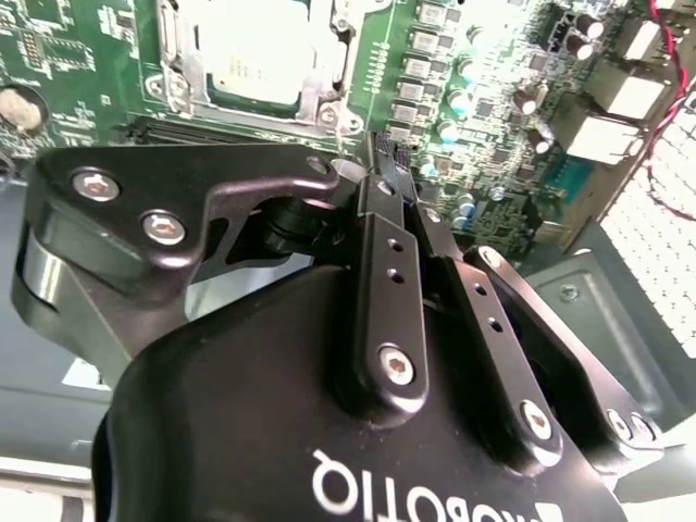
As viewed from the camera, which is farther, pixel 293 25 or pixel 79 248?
pixel 293 25

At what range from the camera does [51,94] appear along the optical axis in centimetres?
20.4

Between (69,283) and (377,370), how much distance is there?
0.05 metres

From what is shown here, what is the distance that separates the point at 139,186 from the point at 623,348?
164mm

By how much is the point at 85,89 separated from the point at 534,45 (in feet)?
0.67

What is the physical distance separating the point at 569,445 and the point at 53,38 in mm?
242

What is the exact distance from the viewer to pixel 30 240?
0.07 meters

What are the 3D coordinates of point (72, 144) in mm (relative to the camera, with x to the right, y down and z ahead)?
(-142, -60, 221)

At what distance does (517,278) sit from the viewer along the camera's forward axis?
0.424 ft

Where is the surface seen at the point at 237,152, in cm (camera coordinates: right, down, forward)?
(-2.6, -2.6, 10.5)

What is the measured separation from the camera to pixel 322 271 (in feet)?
0.31

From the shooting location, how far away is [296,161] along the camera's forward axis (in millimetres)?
116

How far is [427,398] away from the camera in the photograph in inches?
3.05

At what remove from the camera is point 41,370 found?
15.5cm

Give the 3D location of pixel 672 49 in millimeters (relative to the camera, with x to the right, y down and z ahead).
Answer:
(123, -79, 160)

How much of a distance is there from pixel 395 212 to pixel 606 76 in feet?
0.40

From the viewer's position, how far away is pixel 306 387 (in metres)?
0.07

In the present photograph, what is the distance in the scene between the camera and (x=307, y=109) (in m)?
0.20

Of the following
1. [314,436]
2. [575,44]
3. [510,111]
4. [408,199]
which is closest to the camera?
[314,436]

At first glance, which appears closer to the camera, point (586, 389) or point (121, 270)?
point (121, 270)

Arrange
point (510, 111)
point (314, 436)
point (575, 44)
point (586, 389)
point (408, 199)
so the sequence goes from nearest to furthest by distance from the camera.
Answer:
point (314, 436) → point (586, 389) → point (408, 199) → point (575, 44) → point (510, 111)

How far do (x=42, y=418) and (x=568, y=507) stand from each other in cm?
15.5
